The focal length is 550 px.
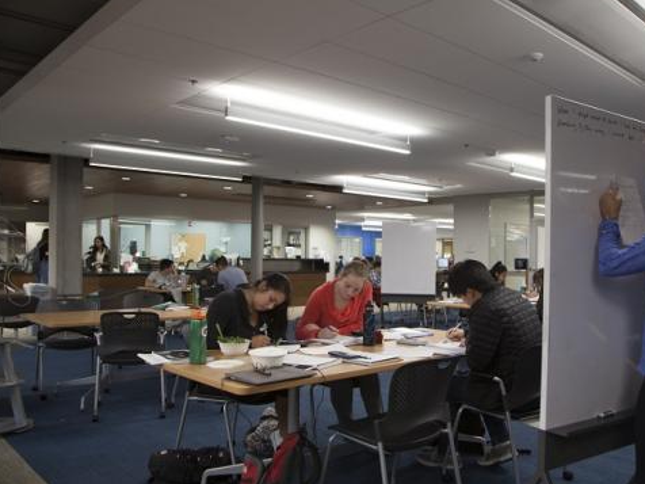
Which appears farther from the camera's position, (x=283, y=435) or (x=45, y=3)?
(x=45, y=3)

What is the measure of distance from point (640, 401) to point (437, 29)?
2.70 meters

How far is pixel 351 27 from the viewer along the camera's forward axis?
364cm

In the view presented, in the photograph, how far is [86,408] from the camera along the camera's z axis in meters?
4.76

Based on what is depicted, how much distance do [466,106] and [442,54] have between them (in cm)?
144

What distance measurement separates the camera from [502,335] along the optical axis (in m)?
2.94

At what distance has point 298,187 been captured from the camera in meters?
12.0

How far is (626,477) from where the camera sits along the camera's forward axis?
314cm

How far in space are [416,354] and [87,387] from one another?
12.2 feet

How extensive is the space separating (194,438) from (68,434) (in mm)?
951

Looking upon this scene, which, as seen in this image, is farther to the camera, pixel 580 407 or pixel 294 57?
pixel 294 57

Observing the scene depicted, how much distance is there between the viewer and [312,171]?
32.8 ft

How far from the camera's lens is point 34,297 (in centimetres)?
657

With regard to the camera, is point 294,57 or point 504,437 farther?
point 294,57

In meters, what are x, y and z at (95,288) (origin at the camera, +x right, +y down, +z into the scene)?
(-4.12, 0.85, 10.43)

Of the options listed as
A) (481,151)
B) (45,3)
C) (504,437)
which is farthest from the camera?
(481,151)

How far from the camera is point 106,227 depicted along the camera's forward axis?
49.6 feet

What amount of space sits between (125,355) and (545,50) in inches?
156

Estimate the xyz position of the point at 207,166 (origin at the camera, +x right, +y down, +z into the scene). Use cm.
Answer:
(-193, -128, 964)

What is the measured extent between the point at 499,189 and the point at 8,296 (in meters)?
8.98

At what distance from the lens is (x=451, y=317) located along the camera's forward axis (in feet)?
38.0

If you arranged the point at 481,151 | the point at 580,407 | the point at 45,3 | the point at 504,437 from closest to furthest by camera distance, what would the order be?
1. the point at 580,407
2. the point at 504,437
3. the point at 45,3
4. the point at 481,151

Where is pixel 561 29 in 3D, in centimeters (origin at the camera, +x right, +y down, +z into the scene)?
(157, -139, 355)
